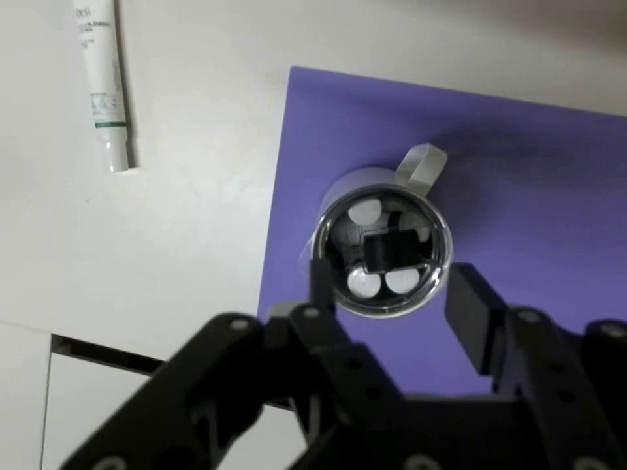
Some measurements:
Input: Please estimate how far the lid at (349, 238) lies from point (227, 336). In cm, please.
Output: I'd say 19.4 cm.
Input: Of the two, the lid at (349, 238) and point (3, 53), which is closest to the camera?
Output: It looks like the lid at (349, 238) is nearer.
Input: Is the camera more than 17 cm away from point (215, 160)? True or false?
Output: True
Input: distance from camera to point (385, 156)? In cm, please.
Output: Point (385, 156) sits about 37.2 cm away.
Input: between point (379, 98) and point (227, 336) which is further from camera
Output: Point (379, 98) lies farther out.
